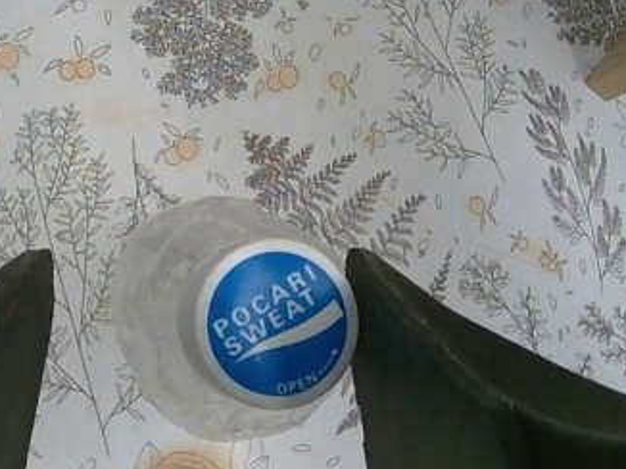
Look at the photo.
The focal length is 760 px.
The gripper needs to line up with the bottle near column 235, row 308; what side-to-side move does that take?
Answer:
right by 0.7 cm
